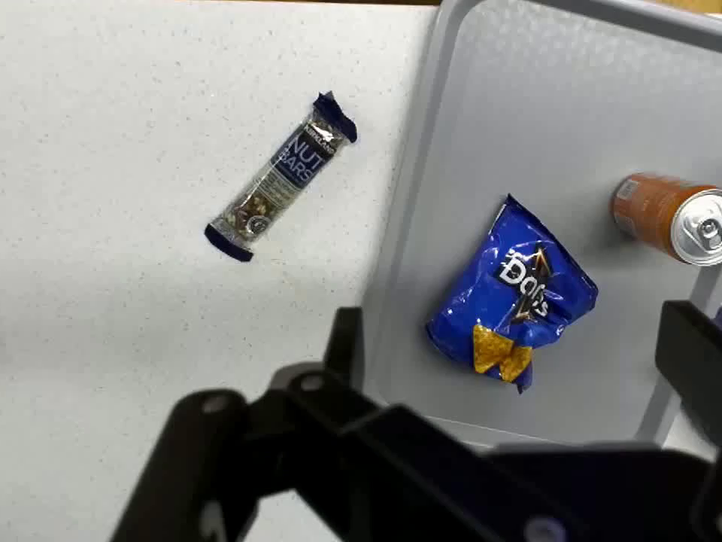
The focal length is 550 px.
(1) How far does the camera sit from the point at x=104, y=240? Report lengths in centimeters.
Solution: About 50 centimeters.
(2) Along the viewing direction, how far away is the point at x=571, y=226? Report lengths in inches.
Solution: About 18 inches.
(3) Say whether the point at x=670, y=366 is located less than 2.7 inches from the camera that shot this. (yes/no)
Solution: No.
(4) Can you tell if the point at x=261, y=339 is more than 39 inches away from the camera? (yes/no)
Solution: No.
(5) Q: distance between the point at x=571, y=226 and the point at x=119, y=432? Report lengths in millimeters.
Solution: About 464 millimeters.
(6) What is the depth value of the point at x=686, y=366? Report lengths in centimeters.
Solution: About 14 centimeters.
